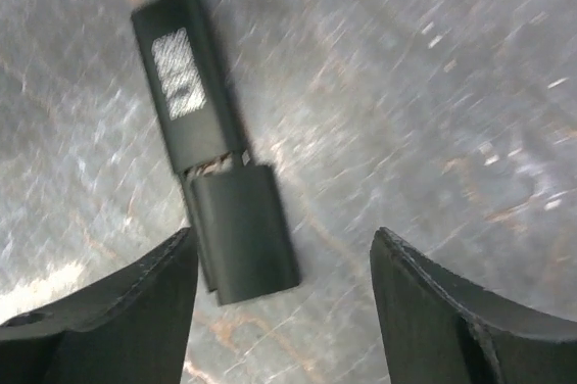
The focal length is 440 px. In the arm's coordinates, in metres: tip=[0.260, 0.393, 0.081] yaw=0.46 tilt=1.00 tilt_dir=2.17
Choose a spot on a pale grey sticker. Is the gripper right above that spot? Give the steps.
Pale grey sticker: at (172, 49)
Where the gripper would land: (315, 234)
Error right in the picture ≈ -0.069 m
Error up in the picture ≈ 0.091 m
Picture right, in the arm's axes = (cos(yaw), sin(yaw)) = (cos(0.46), sin(0.46)) = (0.896, 0.444)
Picture up, in the arm's axes = (-sin(yaw), cos(yaw)) = (-0.444, 0.896)
Move = error right × picture right + error up × picture up = -0.069 × (0.896, 0.444) + 0.091 × (-0.444, 0.896) = (-0.102, 0.051) m
Goal = tip + move = (0.260, 0.393) + (-0.102, 0.051) = (0.158, 0.444) m
Length of the move = √((-0.102)² + 0.051²) = 0.114 m
Lined up (within 0.02 m)? 0.114 ≥ 0.02, so no
